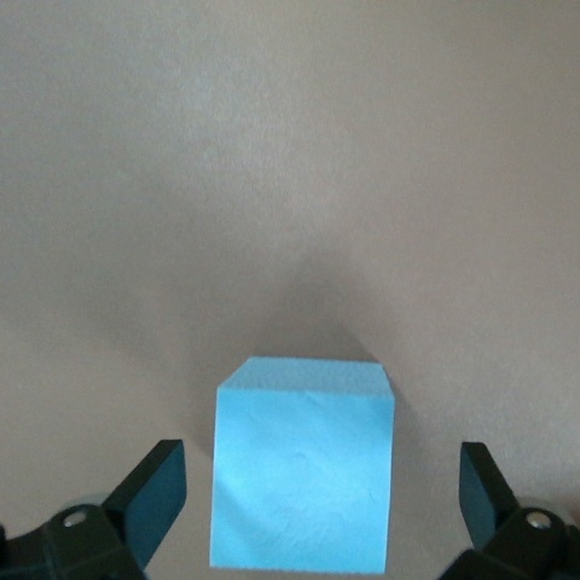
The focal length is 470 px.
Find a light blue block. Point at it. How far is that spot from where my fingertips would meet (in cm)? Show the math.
Where the fingertips would meet: at (322, 472), depth ≈ 16.4 cm
Light blue block: at (303, 435), depth ≈ 15.5 cm
Ahead = object depth - fingertip depth = 15.5 - 16.4 = -0.9 cm
Right of the fingertips ≈ -0.5 cm
Down from the fingertips ≈ -1.6 cm
Distance = √(ahead² + right² + down²) = √((-0.9)² + (-0.5)² + (-1.6)²) = 1.9 cm
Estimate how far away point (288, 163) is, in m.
0.208
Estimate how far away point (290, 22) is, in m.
0.205
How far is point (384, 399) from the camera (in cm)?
15.4
